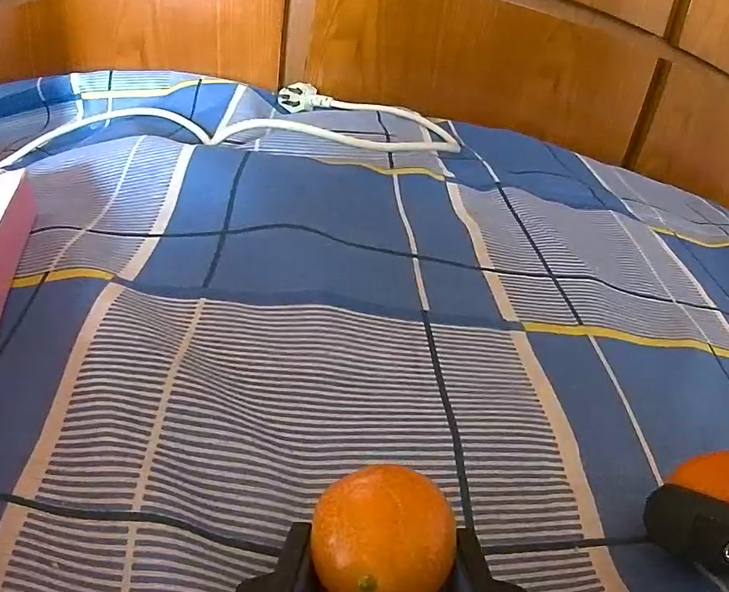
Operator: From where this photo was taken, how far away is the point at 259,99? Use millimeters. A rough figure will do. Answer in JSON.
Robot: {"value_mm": 422}
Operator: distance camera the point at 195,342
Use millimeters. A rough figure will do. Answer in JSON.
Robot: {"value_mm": 173}
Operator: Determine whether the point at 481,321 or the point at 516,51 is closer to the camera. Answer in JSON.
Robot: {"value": "point at 481,321"}
